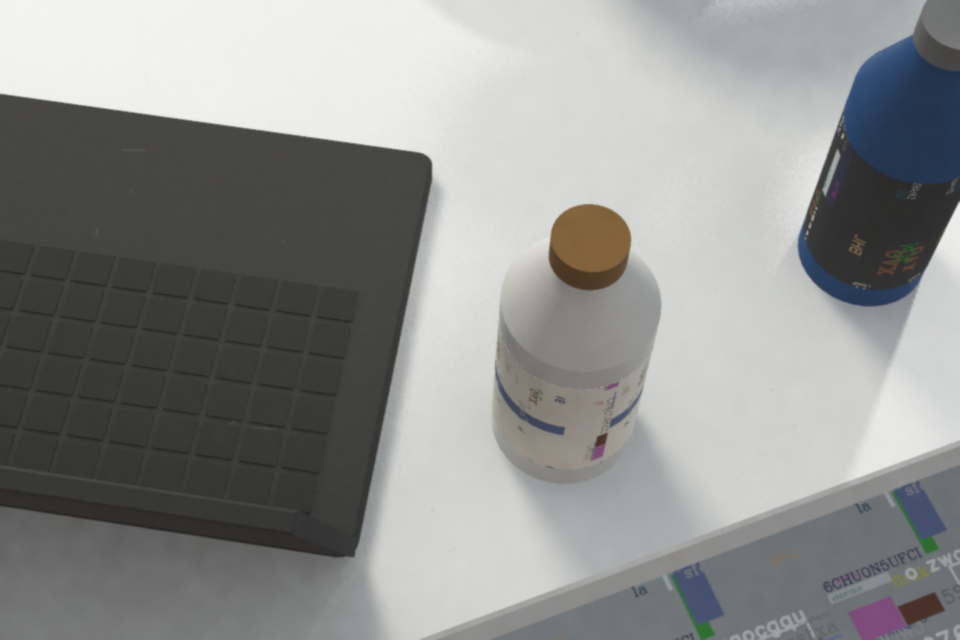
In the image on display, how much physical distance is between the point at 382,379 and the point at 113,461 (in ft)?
0.399

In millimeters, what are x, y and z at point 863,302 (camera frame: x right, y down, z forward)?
(179, -8, 775)

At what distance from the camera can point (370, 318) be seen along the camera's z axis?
0.753 m

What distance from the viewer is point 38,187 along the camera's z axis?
0.783 meters

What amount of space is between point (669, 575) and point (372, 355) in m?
0.702

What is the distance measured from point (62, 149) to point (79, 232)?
49 millimetres

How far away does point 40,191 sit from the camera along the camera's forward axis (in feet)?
2.566

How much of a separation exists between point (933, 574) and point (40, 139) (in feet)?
2.923

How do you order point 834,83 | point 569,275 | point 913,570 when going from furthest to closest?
point 913,570
point 834,83
point 569,275

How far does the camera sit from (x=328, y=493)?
2.326 ft

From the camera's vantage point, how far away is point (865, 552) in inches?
55.13

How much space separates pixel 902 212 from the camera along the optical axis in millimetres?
709

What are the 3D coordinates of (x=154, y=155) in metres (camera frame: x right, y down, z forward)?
(-0.156, -0.079, 0.794)

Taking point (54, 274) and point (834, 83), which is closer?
point (54, 274)

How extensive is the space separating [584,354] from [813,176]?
0.767 feet

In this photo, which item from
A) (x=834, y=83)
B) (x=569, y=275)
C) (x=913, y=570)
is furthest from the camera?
(x=913, y=570)

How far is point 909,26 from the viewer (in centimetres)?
86.3

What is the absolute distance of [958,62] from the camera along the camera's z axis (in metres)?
0.646

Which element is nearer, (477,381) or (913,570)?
(477,381)

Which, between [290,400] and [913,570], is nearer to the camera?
[290,400]

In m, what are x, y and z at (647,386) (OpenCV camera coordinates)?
(0.076, 0.030, 0.753)

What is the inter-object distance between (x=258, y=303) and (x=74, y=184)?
11.2 cm

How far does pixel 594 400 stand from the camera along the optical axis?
660mm
